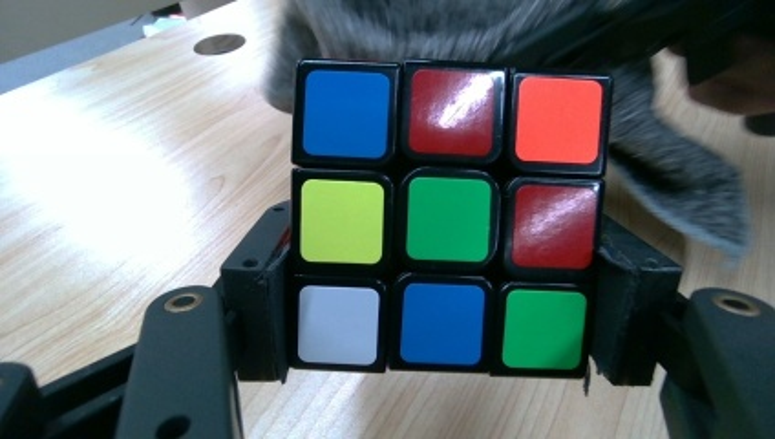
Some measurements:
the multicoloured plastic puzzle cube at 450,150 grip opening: 6 centimetres
